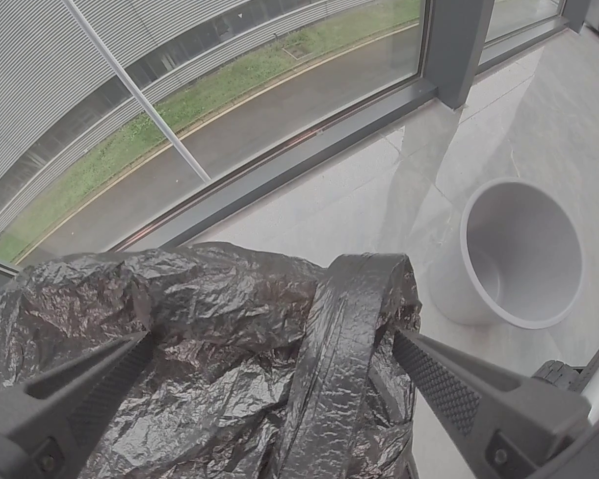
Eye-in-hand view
depth to point (322,54) = 50.2 centimetres
measured depth of point (341,11) = 42.6 centimetres
point (496,110) depth from viewpoint = 64.9 centimetres
estimated depth of point (93,104) = 32.9 centimetres
sensor-to-point (63,45) distance = 22.0 centimetres
closest to lens, point (110,56) or point (352,94) = Point (110,56)
